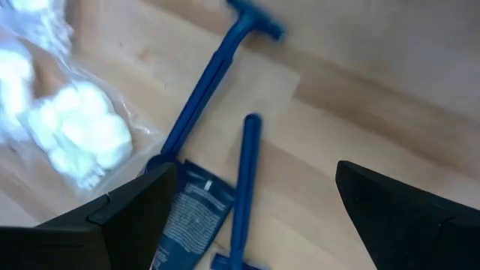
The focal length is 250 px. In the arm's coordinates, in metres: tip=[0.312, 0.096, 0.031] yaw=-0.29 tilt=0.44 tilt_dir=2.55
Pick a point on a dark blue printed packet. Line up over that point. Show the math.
Dark blue printed packet: at (187, 217)
Going straight down, the gripper lands at: (285, 150)
Error right in the image ~ -0.062 m
Error up in the image ~ -0.054 m
Image right, in the arm's axes = (cos(yaw), sin(yaw)) = (cos(-0.29), sin(-0.29)) = (0.958, -0.286)
Image up, in the arm's axes = (-sin(yaw), cos(yaw)) = (0.286, 0.958)
Move = error right * image right + error up * image up = -0.062 * (0.958, -0.286) + (-0.054) * (0.286, 0.958) = (-0.075, -0.034) m
Target = tip + move = (0.312, 0.096) + (-0.075, -0.034) = (0.237, 0.062) m
Length of the move = sqrt((-0.075)**2 + (-0.034)**2) = 0.082 m
Lined up before moving (within 0.02 m)? 0.082 >= 0.02, so no
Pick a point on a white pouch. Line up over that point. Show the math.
White pouch: at (75, 135)
Going straight down, the gripper lands at: (285, 150)
Error right in the image ~ -0.149 m
Error up in the image ~ -0.001 m
Image right, in the arm's axes = (cos(yaw), sin(yaw)) = (cos(-0.29), sin(-0.29)) = (0.958, -0.286)
Image up, in the arm's axes = (-sin(yaw), cos(yaw)) = (0.286, 0.958)
Move = error right * image right + error up * image up = -0.149 * (0.958, -0.286) + (-0.001) * (0.286, 0.958) = (-0.143, 0.042) m
Target = tip + move = (0.312, 0.096) + (-0.143, 0.042) = (0.169, 0.138) m
Length of the move = sqrt((-0.143)**2 + 0.042**2) = 0.149 m
Lined up before moving (within 0.02 m)? 0.149 >= 0.02, so no
